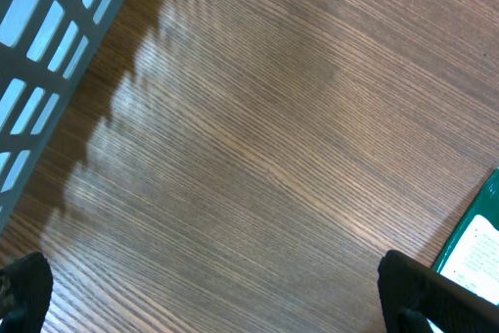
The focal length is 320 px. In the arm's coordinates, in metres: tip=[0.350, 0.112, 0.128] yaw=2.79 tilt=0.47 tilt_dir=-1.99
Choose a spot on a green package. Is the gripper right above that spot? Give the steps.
Green package: pixel (482, 261)
Going straight down, the gripper lands at: (209, 205)
Error right in the picture ≈ 0.206 m
Error up in the picture ≈ -0.041 m
Picture right, in the arm's axes = (cos(yaw), sin(yaw)) = (cos(2.79), sin(2.79)) = (-0.939, 0.344)
Picture up, in the arm's axes = (-sin(yaw), cos(yaw)) = (-0.344, -0.939)
Move = error right · picture right + error up · picture up = 0.206 · (-0.939, 0.344) + (-0.041) · (-0.344, -0.939) = (-0.179, 0.109) m
Goal = tip + move = (0.350, 0.112) + (-0.179, 0.109) = (0.171, 0.221) m
Length of the move = √((-0.179)² + 0.109²) = 0.210 m
Lined up (within 0.02 m)? 0.210 ≥ 0.02, so no
